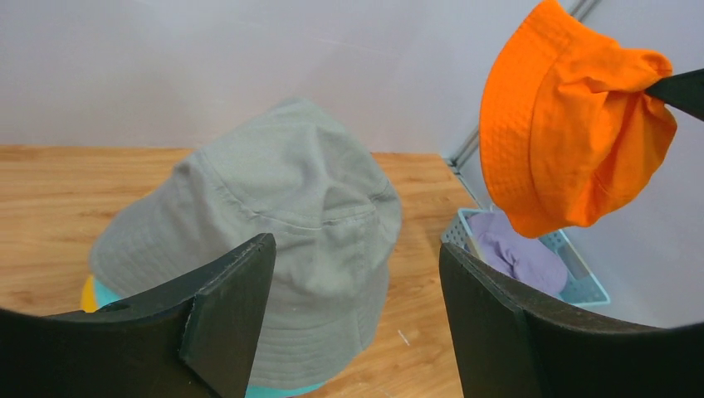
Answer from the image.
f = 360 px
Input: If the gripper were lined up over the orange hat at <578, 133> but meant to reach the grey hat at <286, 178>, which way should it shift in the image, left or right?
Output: left
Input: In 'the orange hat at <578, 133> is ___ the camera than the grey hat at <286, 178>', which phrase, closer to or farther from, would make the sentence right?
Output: farther from
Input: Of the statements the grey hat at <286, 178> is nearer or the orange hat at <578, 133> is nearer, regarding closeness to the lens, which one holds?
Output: the grey hat is nearer
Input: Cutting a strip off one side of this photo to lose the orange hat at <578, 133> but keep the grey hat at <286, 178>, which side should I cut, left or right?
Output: right
